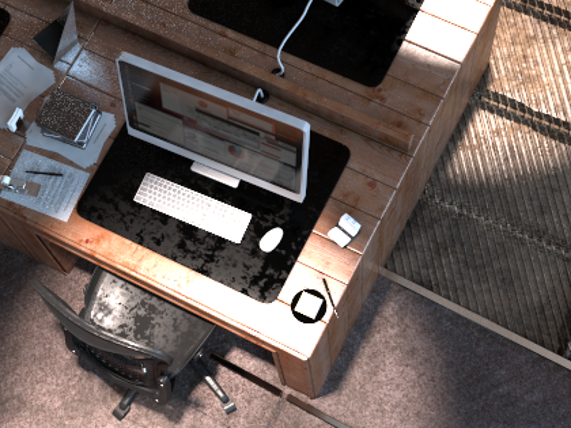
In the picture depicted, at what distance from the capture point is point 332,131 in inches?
180

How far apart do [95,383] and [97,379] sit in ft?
0.06

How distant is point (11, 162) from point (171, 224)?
27.1 inches

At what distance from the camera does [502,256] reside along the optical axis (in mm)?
5149

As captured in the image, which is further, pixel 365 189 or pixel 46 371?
pixel 46 371

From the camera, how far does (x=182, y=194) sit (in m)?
4.50

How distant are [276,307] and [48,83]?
4.23 feet

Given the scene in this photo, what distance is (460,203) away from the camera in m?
5.24

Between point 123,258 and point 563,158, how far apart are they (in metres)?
2.03

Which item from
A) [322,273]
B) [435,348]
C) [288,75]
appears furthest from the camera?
[435,348]

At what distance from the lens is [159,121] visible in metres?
4.35

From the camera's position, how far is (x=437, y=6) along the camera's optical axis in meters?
4.74

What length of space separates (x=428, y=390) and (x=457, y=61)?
135 centimetres

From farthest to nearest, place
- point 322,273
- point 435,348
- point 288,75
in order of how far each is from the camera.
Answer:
point 435,348 → point 288,75 → point 322,273

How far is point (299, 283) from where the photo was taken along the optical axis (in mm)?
4383

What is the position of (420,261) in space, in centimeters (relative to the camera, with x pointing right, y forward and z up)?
(58, 516, -20)

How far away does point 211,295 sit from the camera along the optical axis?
4.39 m

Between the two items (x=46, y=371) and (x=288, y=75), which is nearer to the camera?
(x=288, y=75)

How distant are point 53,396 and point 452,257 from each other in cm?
179

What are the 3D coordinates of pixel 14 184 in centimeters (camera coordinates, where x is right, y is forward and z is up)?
(-102, 453, 11)

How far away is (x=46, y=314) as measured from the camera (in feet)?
16.9

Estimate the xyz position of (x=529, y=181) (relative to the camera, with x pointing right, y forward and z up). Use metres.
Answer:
(1.06, 5.26, 0.14)
